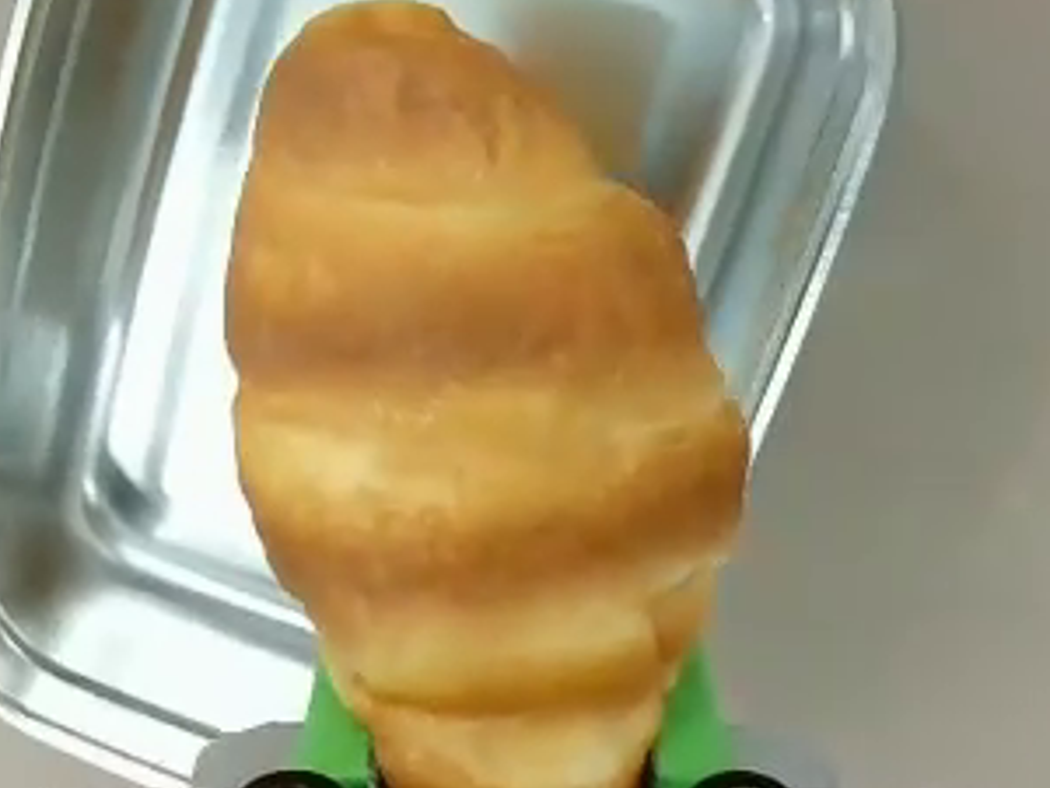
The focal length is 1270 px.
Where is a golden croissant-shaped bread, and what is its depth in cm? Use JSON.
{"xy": [477, 443], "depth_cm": 10.3}
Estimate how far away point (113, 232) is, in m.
0.23
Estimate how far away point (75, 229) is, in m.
0.22
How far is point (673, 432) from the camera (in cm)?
10.8
